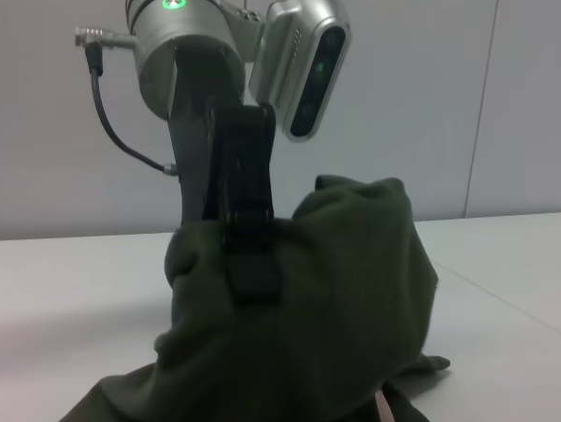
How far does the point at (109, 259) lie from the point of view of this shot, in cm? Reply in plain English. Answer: The picture puts the point at (109, 259) at a depth of 66 cm.
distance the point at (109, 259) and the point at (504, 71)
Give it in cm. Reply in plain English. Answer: The point at (109, 259) and the point at (504, 71) sit about 66 cm from each other.
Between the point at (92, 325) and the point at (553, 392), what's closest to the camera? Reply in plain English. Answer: Of the point at (553, 392) and the point at (92, 325), the one nearer the lens is the point at (553, 392).
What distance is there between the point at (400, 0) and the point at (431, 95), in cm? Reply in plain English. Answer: The real-world distance between the point at (400, 0) and the point at (431, 95) is approximately 15 cm.
